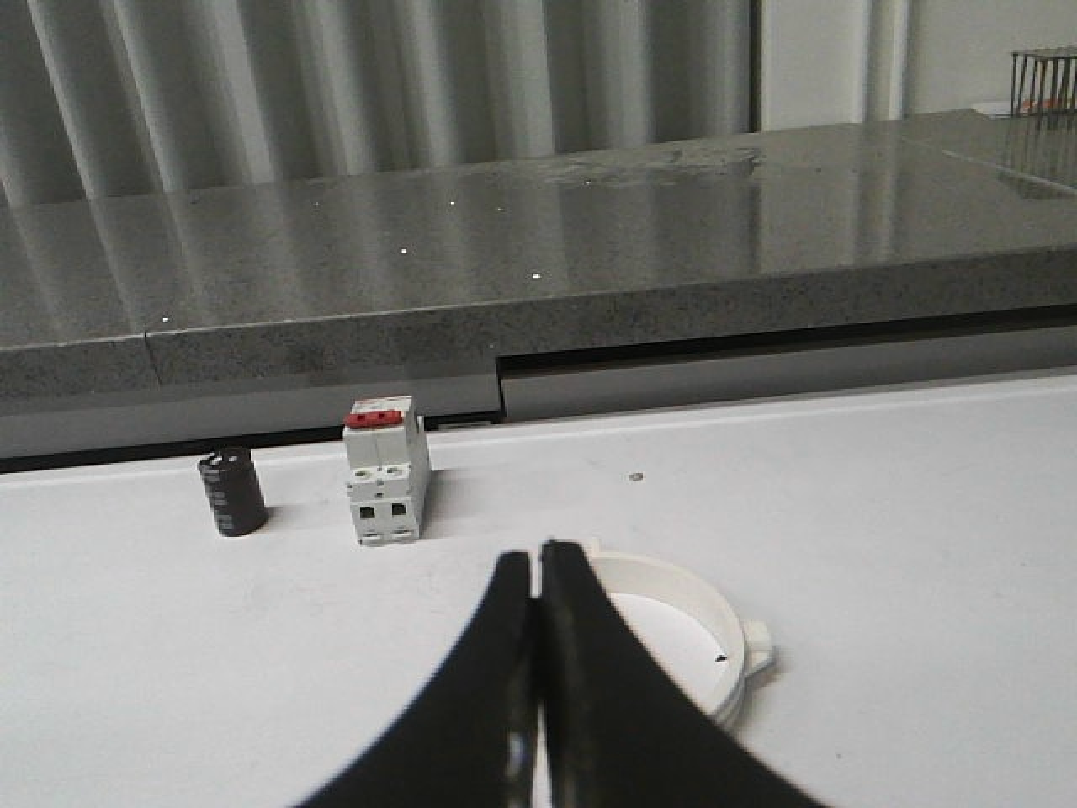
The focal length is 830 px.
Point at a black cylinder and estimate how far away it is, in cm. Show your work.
Pixel: (229, 478)
Edges: (220, 449), (246, 533)
Span in pixels = √((246 − 220)² + (533 − 449)²) = 88 px
Physical span ≈ 5.3 cm
Distance = focal length × physical span ÷ span in pixels = 830 × 5.3 ÷ 88 = 50.0 cm
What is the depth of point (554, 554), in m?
0.109
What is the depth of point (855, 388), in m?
0.595
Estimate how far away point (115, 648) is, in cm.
41.7
